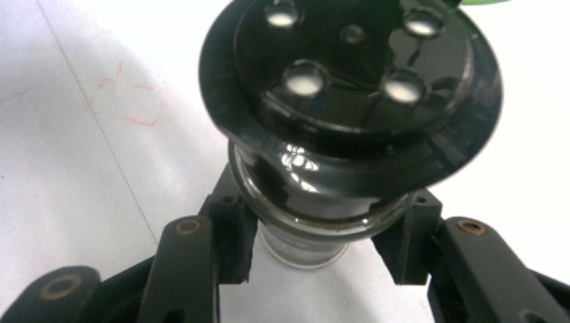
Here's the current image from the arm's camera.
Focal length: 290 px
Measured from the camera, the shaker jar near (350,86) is 0.04 m away.
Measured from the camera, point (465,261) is 0.05 m away.
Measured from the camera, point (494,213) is 0.14 m away.
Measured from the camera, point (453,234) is 0.06 m away.
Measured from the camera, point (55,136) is 0.15 m away.
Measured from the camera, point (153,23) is 0.19 m away.
